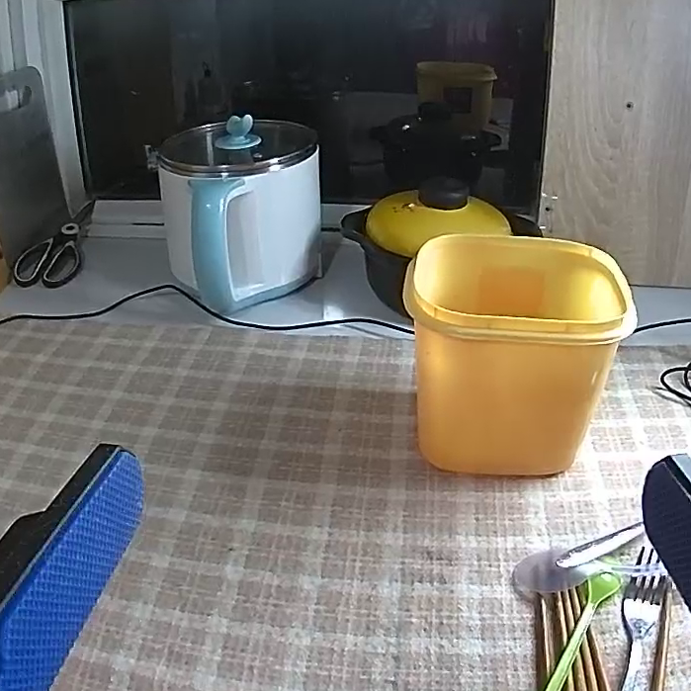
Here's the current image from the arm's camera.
If x were measured rightward from the left edge, which of the yellow plastic bin at (x=523, y=324) and the image centre would have the higher x, the centre or the object?
Answer: The object
Which edge of the photo, left or right, is the yellow plastic bin at (x=523, y=324) farther from?
Answer: Left
